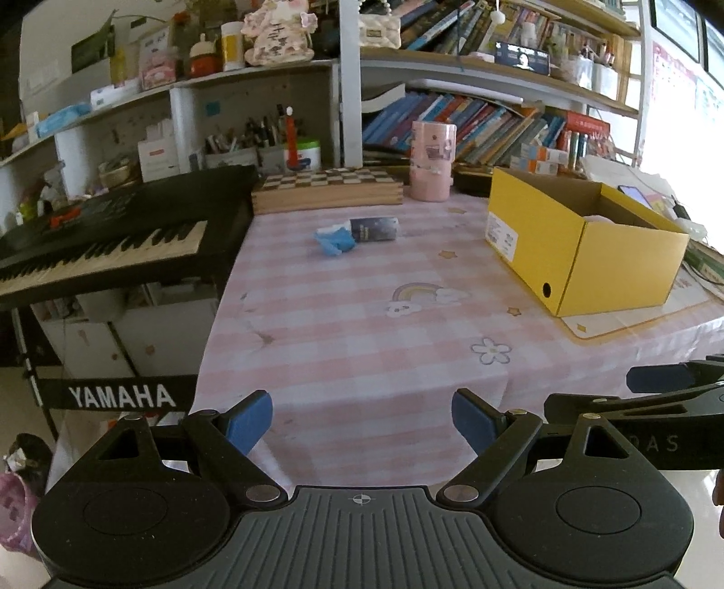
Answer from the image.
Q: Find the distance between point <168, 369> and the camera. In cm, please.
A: 104 centimeters
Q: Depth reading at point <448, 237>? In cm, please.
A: 50 centimeters
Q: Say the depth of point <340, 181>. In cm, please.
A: 61 centimeters
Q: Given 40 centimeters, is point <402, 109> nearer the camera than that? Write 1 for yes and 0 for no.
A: 0
